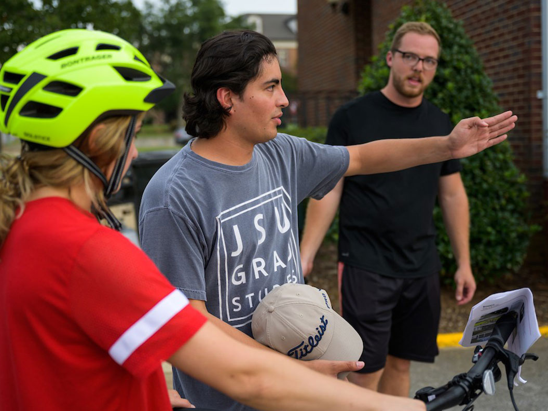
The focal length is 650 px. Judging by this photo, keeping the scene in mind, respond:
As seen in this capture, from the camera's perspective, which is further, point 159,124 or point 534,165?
point 159,124

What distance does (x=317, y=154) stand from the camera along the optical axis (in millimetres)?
2664

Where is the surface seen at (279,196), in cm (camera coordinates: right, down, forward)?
(2, -3, 244)

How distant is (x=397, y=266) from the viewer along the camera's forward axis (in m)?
3.70

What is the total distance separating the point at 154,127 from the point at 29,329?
70.7 meters

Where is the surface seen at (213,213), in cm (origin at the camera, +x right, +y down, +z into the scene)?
(-21, 3, 219)

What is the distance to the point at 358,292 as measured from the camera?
12.2ft

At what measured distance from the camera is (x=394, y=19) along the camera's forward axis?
1006 cm

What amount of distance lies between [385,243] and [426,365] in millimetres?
1962

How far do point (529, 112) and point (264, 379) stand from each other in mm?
6510

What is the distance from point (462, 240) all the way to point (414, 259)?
0.48 metres

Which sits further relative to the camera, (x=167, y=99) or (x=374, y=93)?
(x=167, y=99)

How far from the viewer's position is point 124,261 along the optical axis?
51.5 inches

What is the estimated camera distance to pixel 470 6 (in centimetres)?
819

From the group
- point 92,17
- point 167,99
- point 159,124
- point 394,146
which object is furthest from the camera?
point 159,124

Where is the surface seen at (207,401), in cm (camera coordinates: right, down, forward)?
(-23, 68, 223)

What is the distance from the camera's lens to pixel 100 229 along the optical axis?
4.43 feet

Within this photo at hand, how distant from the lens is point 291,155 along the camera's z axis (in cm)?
261

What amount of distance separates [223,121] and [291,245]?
52cm

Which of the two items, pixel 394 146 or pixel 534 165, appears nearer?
pixel 394 146

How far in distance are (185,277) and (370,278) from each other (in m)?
1.82

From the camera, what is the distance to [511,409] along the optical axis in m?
4.55

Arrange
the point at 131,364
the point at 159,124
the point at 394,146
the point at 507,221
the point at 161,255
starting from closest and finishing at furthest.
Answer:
the point at 131,364 → the point at 161,255 → the point at 394,146 → the point at 507,221 → the point at 159,124
